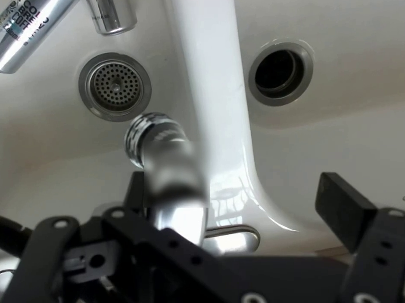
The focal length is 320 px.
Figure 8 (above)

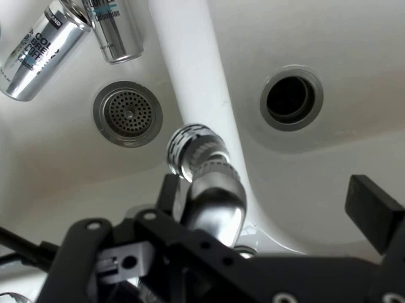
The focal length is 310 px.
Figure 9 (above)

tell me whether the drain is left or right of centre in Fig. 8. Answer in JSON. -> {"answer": "left"}
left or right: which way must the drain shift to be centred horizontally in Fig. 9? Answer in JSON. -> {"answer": "right"}
